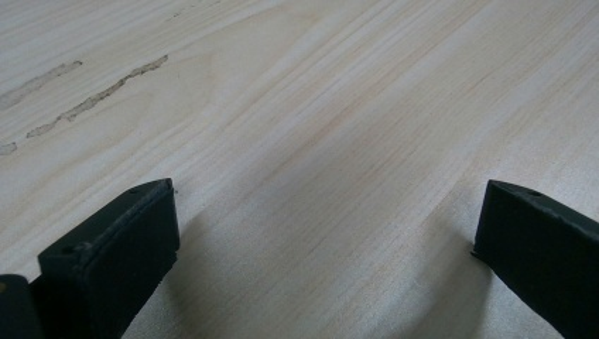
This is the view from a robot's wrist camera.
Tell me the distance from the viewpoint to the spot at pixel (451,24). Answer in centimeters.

14.8 centimeters

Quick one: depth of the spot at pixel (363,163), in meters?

0.116 meters

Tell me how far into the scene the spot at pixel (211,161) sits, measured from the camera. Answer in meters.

0.117 meters

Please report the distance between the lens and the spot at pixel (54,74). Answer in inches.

5.4 inches

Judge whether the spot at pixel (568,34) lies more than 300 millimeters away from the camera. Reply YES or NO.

NO

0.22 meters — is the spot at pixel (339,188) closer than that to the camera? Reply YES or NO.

YES

